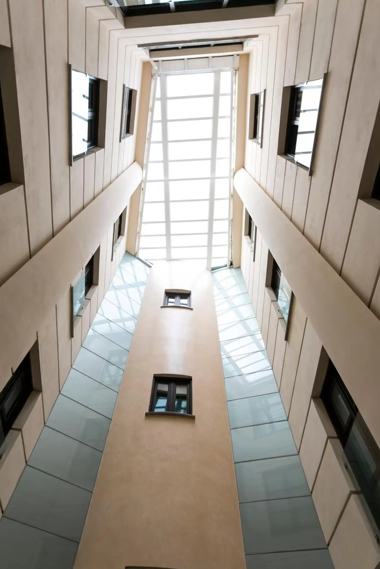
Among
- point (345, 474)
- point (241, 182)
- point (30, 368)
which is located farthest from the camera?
point (241, 182)

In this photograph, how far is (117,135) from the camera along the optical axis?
13.0m

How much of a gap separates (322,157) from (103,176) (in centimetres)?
672

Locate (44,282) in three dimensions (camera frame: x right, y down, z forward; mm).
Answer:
(-2484, -28, 6520)

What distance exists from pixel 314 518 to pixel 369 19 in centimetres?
841

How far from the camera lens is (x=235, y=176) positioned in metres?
18.0

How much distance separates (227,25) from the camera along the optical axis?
1077 cm

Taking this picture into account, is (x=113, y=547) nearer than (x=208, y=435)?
Yes

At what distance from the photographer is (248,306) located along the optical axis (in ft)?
52.6

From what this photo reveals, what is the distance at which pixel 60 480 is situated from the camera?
860 cm

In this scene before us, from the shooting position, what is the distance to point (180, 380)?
12969mm

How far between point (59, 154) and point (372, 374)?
672 cm

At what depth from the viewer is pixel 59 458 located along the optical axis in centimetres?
879

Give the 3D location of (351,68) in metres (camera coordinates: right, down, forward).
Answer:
(2.45, -3.29, 5.95)

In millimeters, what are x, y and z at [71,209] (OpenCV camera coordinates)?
(-2671, -1683, 8646)

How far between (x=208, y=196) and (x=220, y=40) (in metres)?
8.09

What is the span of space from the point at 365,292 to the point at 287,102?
21.8 ft

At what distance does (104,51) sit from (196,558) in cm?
1236

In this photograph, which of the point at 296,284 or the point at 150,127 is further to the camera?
the point at 150,127

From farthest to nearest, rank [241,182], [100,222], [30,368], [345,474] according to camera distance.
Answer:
[241,182] > [100,222] > [30,368] > [345,474]

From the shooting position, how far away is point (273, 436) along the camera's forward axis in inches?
397

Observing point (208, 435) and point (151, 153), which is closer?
point (208, 435)

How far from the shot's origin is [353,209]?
19.1 feet
